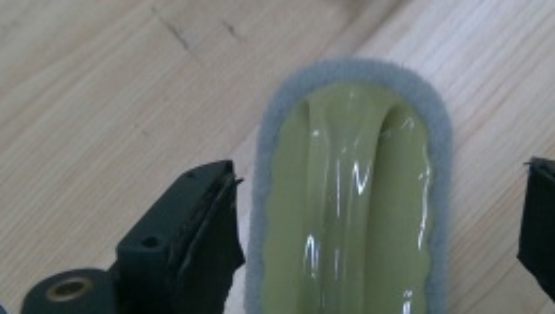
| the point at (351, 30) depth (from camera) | 21.2 cm |
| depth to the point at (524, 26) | 19.3 cm |
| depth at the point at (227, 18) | 22.7 cm |
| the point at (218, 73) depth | 22.4 cm |
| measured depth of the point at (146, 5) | 23.8 cm |
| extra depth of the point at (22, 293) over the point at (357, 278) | 8.1 cm |
